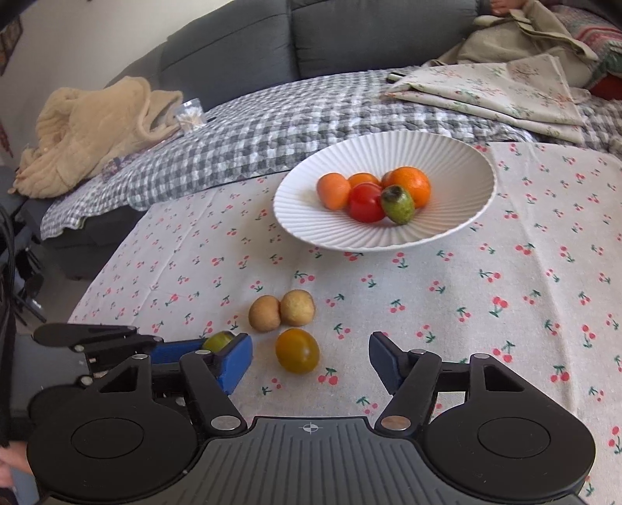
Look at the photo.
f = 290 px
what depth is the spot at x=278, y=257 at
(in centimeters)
Roughly 28.2 centimeters from the viewpoint.
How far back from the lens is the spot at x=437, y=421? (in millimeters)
It's roughly 54 millimeters from the lens.
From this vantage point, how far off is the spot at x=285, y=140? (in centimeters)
I'd estimate 40.6 centimeters.
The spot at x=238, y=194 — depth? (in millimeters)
I'd say 417 millimeters.
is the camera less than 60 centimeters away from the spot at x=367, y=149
Yep.
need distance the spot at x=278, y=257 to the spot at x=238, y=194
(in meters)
I'd say 0.185 meters.
